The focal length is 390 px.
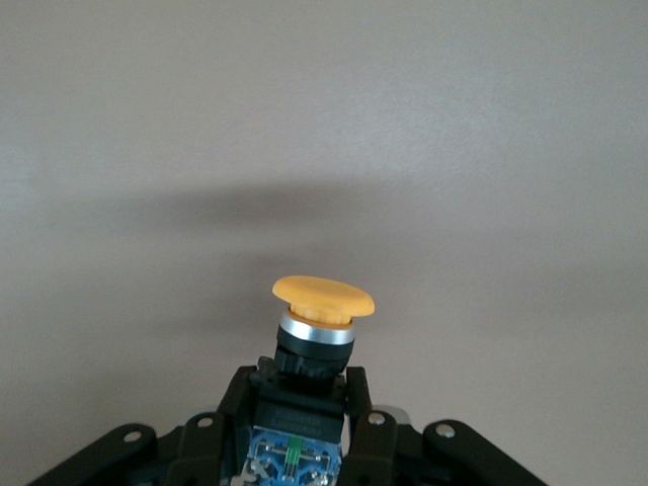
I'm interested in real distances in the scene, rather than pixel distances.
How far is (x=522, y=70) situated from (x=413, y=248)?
5.54 inches

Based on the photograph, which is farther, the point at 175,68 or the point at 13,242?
the point at 13,242

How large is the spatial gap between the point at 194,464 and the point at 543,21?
310mm

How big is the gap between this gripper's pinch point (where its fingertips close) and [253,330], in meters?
0.147

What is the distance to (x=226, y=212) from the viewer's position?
0.286 metres

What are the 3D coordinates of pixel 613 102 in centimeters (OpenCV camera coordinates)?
(19.4, -9.6, 26.3)

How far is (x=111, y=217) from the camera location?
290mm

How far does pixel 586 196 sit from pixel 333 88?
0.194 m

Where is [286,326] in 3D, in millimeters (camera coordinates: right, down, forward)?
(-15, 30, 144)

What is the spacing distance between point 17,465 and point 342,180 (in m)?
0.365

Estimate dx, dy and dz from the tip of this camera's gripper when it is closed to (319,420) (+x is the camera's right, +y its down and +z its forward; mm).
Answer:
(8, 4, -23)

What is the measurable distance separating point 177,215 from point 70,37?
139mm

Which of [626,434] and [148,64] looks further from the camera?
[626,434]

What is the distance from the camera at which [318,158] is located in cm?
27.7

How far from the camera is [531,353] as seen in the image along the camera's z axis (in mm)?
300

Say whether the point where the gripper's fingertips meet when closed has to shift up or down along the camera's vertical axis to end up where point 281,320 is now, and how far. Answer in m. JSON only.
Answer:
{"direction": "up", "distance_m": 0.031}

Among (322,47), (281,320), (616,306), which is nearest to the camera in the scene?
(281,320)

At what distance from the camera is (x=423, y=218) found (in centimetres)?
28.2

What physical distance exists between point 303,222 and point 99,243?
0.510ft

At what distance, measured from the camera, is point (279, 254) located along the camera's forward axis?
11.46 inches

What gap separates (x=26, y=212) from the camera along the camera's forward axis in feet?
0.955

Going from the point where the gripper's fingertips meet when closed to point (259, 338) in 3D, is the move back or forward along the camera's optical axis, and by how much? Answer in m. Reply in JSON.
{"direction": "forward", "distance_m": 0.141}

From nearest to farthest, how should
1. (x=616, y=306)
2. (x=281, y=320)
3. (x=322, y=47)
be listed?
(x=281, y=320) → (x=322, y=47) → (x=616, y=306)

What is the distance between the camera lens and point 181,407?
318 millimetres

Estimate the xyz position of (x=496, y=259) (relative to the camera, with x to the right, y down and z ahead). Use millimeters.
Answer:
(125, 11, 287)

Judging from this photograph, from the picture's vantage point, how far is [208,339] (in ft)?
1.004

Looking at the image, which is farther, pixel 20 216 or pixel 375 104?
pixel 20 216
